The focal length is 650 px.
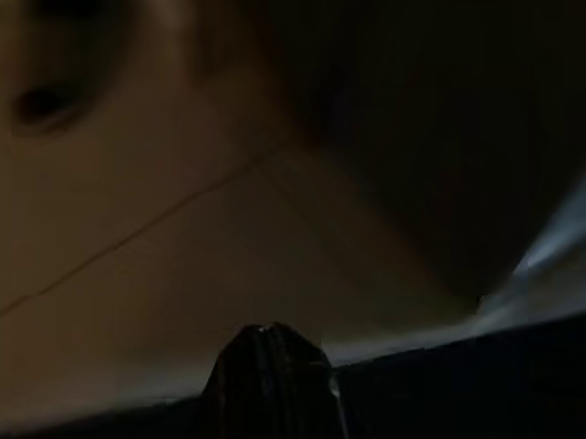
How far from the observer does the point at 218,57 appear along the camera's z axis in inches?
35.52

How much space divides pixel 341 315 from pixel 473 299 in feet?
0.483

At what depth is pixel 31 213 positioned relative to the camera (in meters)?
0.810

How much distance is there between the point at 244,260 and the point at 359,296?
0.469 ft

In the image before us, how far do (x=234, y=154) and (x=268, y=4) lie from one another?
0.189 m

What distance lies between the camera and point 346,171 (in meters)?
0.819

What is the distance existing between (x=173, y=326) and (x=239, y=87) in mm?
339

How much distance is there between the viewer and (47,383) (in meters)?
0.723

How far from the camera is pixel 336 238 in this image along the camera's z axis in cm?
78.7

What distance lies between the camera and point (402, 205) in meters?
0.757

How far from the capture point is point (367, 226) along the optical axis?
0.791 meters

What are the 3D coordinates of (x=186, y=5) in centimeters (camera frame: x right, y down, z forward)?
(-13.3, -26.5, 80.6)

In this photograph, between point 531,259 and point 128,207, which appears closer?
point 531,259

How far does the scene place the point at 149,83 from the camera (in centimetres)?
88.8

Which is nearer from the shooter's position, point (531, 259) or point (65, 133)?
point (531, 259)

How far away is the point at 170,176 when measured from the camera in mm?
827

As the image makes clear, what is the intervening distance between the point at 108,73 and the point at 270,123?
247 millimetres

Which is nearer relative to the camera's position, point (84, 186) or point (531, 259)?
point (531, 259)

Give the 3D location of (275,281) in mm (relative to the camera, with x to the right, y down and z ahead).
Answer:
(-22, 75, 767)

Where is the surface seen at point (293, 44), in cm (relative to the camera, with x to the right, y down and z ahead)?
(-0.1, -19.9, 75.3)

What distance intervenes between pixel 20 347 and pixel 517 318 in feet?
1.895
